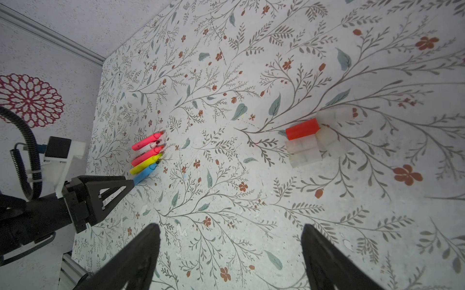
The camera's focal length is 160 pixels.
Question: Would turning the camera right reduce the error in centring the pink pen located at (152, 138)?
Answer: no

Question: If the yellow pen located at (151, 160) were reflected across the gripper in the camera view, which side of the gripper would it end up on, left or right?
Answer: right

